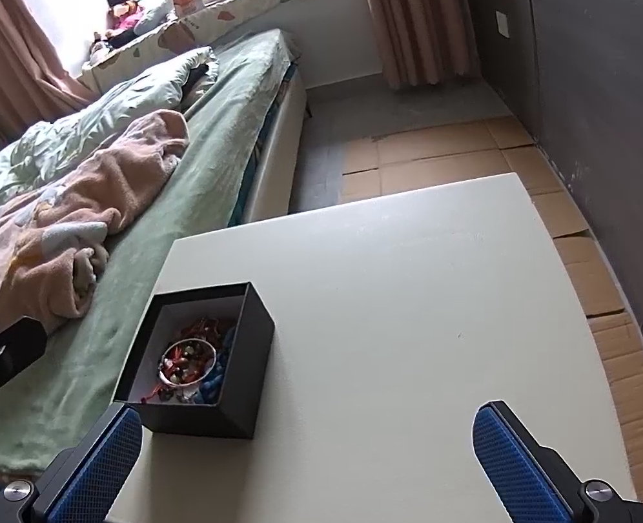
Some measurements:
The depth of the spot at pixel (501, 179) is 0.40m.
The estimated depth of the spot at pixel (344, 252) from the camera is 0.40m.
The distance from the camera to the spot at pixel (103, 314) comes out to 0.44m.
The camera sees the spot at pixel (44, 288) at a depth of 0.43m.
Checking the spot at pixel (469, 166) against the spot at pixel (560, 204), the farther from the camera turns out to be the spot at pixel (469, 166).
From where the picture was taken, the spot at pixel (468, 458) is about 0.22m away.
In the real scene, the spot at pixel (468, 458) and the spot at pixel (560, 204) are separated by 0.95m, point to point.
